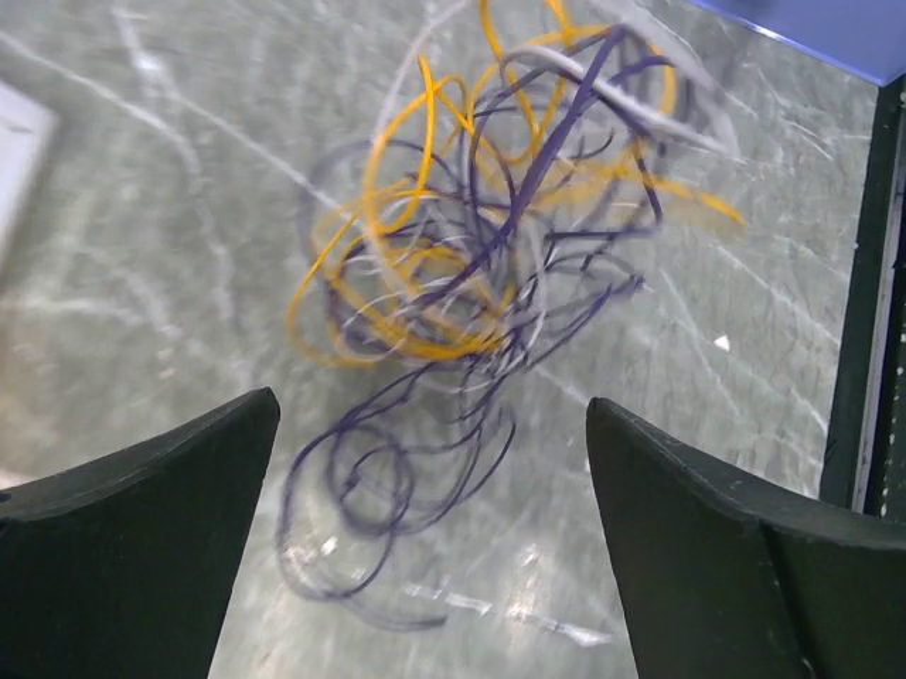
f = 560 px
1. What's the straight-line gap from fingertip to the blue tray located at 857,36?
It's 381 millimetres.
